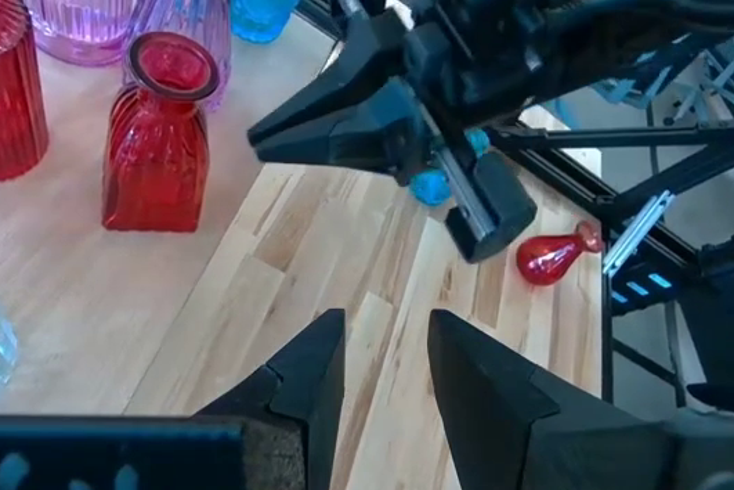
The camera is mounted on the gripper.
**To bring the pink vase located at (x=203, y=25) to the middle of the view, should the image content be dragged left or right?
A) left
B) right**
B

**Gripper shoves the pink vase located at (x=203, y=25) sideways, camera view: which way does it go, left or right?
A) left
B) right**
A

